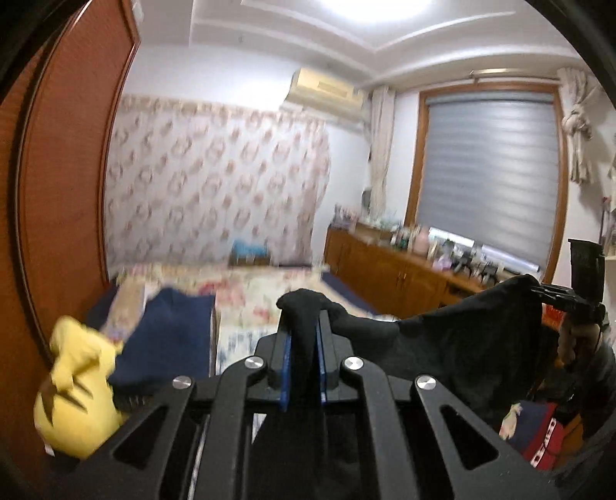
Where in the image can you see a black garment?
[454,339]

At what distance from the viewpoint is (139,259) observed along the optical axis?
1.792 meters

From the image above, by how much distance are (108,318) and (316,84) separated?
246.0 cm

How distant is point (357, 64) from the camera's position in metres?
1.773

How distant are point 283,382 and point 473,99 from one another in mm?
2403

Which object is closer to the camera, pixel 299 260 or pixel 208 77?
pixel 208 77

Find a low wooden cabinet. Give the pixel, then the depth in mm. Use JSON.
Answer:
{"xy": [389, 277], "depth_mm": 1827}

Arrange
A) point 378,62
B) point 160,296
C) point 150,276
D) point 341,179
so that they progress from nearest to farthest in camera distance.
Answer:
point 160,296 → point 150,276 → point 378,62 → point 341,179

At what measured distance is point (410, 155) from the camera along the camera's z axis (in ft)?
6.636

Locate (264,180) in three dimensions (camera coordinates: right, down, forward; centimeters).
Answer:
(-39.1, -71.9, 214.9)

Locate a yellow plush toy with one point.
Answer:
(73, 396)

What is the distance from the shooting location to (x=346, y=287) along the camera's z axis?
1620 millimetres

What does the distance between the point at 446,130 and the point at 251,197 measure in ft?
6.453

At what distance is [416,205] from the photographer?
2089 mm

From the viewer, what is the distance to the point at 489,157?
4.414 feet

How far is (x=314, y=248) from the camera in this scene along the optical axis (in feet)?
8.592

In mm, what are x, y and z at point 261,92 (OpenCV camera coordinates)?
(-417, -1555, 1834)

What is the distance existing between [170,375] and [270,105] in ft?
7.567

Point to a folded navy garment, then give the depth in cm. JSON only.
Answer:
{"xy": [169, 346], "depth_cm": 31.9}

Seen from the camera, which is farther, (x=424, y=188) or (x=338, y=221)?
(x=338, y=221)

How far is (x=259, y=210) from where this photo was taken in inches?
87.63
